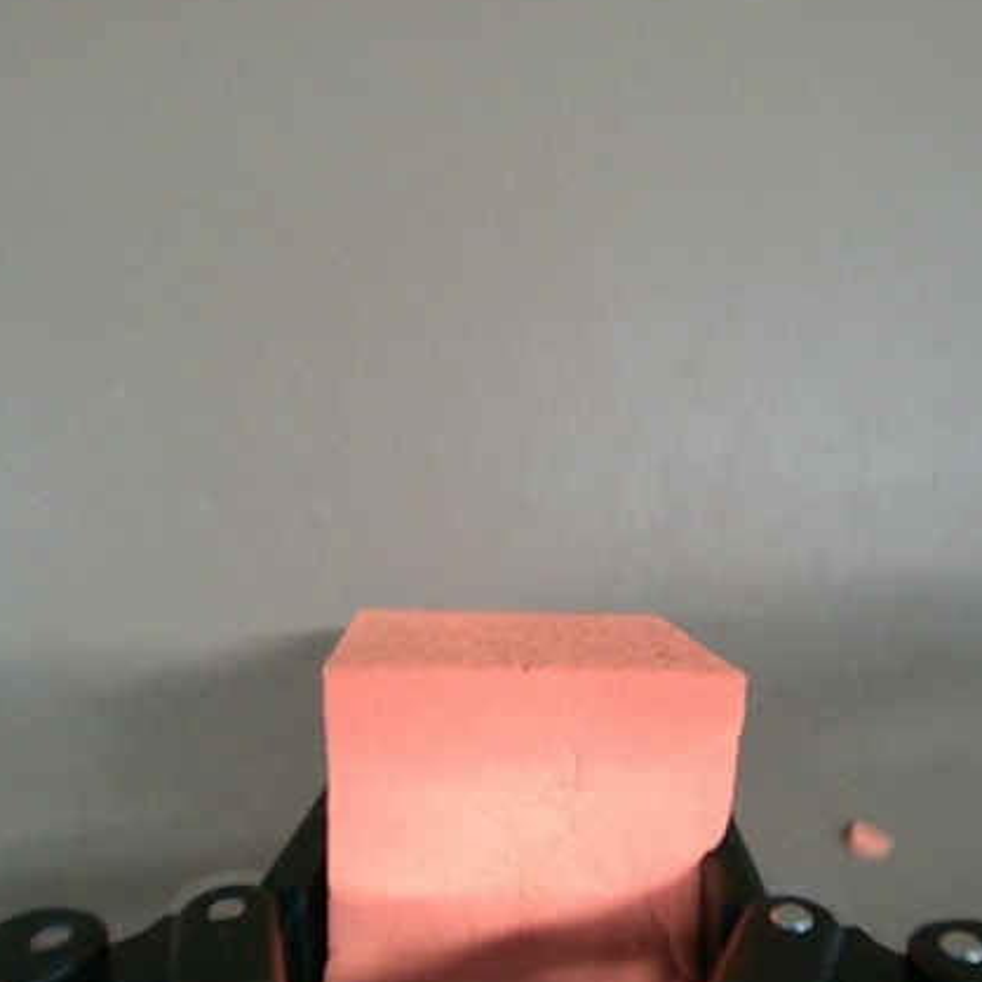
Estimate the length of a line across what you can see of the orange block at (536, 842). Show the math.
Actual span: about 5.2 cm
Endpoints: (328, 841), (711, 844)
Span in the image = sqrt((711 - 328)^2 + (844 - 841)^2) = 383 px
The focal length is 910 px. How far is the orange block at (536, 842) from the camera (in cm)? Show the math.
Distance from the camera = focal length * actual span / span in the image = 910 * 5.2 / 383 = 12.4 cm
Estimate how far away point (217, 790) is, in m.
0.196
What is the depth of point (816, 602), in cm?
22.6
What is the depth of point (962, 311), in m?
0.240
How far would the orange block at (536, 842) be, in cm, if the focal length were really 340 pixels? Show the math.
Distance from the camera = focal length * actual span / span in the image = 340 * 5.2 / 383 = 4.6 cm
